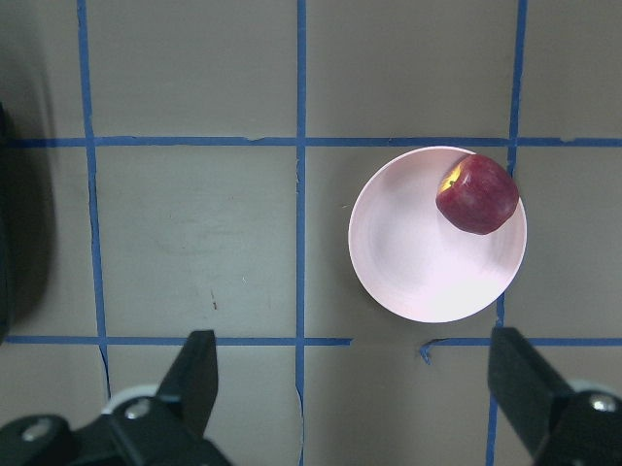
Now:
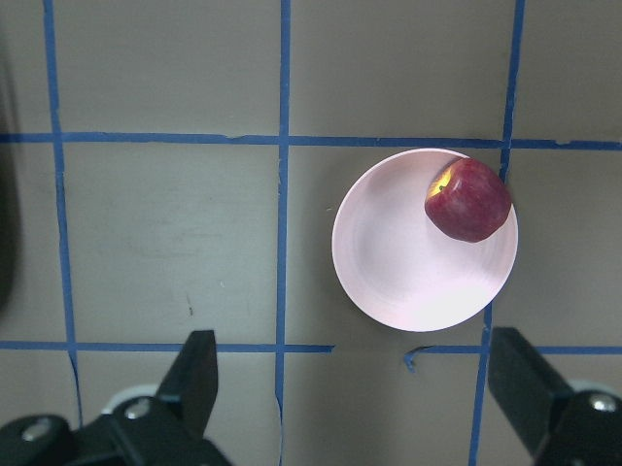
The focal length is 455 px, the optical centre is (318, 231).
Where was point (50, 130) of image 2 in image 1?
[83, 135]
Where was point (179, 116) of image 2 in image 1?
[203, 121]
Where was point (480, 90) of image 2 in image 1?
[487, 91]
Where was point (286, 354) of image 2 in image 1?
[306, 347]
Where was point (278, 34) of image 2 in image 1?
[295, 43]
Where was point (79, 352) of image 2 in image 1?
[109, 346]
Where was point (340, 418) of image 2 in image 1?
[358, 410]
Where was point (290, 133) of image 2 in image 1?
[307, 135]
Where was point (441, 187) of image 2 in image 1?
[451, 182]
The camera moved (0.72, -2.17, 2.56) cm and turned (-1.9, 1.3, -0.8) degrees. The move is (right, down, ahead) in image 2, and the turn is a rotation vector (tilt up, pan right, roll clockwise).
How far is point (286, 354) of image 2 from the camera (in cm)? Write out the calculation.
Match in image 1: (306, 347)
Lens distortion: small
Without the rotation = (306, 347) rotated by (1.9, -1.3, 0.8) degrees = (294, 331)
Disparity in y = 331 − 354 = -23 px
Pixels from centre = 331 − 231 = 100 px
Depth = (focal length × move down − pixels from centre × move ahead) / disparity = (455 × (-2.17) − 100 × 2.56) / (-23) = (-987.35 − 256) / (-23) = -1243.35 / (-23) = 54.1 cm
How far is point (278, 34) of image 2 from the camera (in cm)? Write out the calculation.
Match in image 1: (295, 43)
Lens distortion: small
Without the rotation = (295, 43) rotated by (1.9, -1.3, 0.8) degrees = (287, 24)
Disparity in y = 24 − 34 = -10 px
Pixels from centre = 24 − 231 = -207 px
Depth = (focal length × move down − pixels from centre × move ahead) / disparity = (455 × (-2.17) − (-207) × 2.56) / (-10) = (-987.35 − (-529.92)) / (-10) = -457.43 / (-10) = 45.7 cm
